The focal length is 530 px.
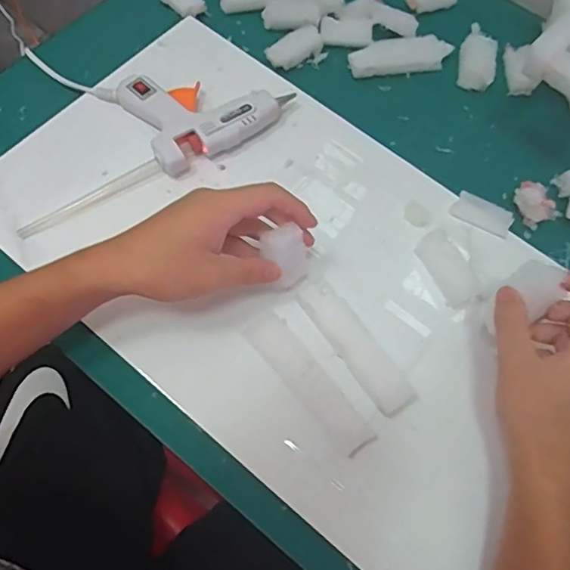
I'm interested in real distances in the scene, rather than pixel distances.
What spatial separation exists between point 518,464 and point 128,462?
40.8 cm

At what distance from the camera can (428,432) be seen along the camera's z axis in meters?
0.398

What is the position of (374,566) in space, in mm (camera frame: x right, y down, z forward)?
(61, 191, 359)

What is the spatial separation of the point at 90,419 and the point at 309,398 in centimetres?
29.1

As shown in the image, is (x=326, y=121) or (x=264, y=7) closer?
(x=326, y=121)

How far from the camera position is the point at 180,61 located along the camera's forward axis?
1.708 ft

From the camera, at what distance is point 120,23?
1.792 feet

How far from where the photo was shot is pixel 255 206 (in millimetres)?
357

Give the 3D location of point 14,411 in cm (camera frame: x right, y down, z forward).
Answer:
(-28.7, 13.4, 56.0)

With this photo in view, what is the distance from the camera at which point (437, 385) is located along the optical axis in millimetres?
409

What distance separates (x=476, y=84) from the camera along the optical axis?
0.534 m

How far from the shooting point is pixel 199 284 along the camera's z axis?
1.163 ft

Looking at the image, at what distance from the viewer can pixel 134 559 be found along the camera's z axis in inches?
21.99

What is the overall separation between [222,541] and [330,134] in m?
0.429

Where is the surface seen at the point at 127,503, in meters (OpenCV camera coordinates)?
(-0.170, 0.236, 0.570)

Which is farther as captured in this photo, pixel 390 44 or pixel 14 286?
pixel 390 44

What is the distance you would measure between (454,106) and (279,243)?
0.917 feet

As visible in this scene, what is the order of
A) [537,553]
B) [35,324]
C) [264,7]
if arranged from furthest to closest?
[264,7]
[35,324]
[537,553]

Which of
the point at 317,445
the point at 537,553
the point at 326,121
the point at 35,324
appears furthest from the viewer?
the point at 326,121

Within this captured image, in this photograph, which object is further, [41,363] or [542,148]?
[41,363]

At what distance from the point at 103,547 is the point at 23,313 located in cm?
33.4

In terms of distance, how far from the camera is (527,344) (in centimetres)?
34.4

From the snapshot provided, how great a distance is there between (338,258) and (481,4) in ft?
1.249
